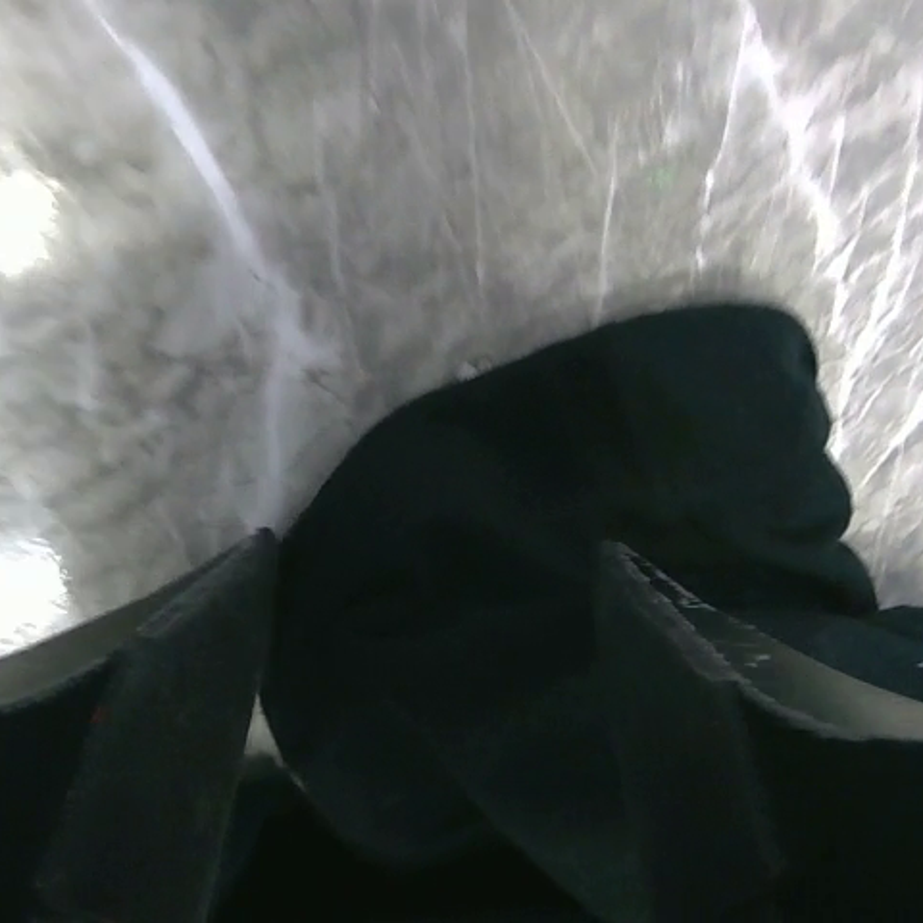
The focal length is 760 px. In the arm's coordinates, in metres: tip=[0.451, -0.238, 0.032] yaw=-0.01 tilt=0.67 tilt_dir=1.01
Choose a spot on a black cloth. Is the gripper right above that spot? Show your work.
Black cloth: at (435, 702)
Where the gripper would land: (430, 550)
Offset right in the image ≈ -0.002 m
Offset up in the image ≈ -0.030 m
Image right, in the arm's axes = (cos(yaw), sin(yaw)) = (cos(-0.01), sin(-0.01)) = (1.000, -0.010)
Image up, in the arm's axes = (-sin(yaw), cos(yaw)) = (0.010, 1.000)
Move = offset right × image right + offset up × image up = -0.002 × (1.000, -0.010) + (-0.030) × (0.010, 1.000) = (-0.002, -0.030) m
Goal = tip + move = (0.451, -0.238) + (-0.002, -0.030) = (0.449, -0.268) m
Distance to move = √((-0.002)² + (-0.030)²) = 0.030 m
Lined up (within 0.02 m)? 0.030 ≥ 0.02, so no
